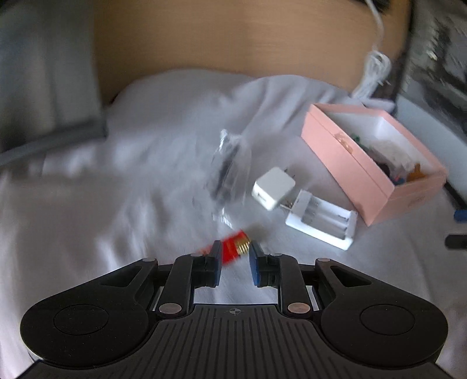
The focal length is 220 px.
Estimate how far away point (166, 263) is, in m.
0.189
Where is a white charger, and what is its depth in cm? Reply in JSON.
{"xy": [274, 184], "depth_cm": 24.3}
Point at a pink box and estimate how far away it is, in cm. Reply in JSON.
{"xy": [378, 200], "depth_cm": 21.2}
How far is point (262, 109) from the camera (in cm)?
32.4
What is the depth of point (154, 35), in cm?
24.9
